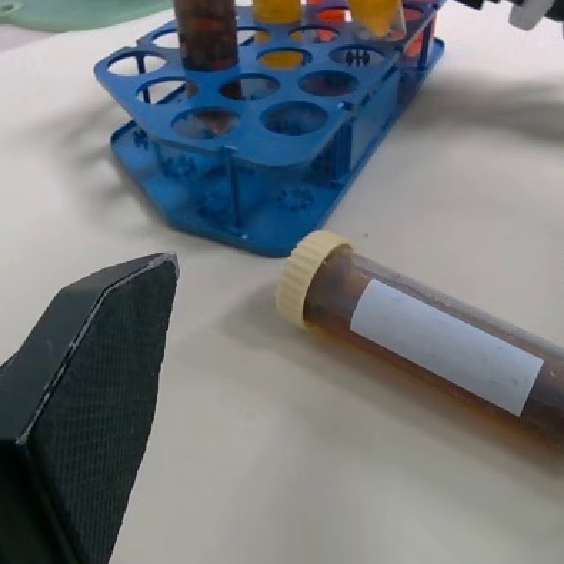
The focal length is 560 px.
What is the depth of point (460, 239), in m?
0.235
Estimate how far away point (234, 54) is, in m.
0.269
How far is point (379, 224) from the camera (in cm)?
24.5
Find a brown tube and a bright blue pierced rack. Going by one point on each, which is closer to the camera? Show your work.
Brown tube: pixel (517, 379), depth: about 15.6 cm
Bright blue pierced rack: pixel (244, 153), depth: about 21.3 cm
Comparison: 15.6 < 21.3
Answer: brown tube
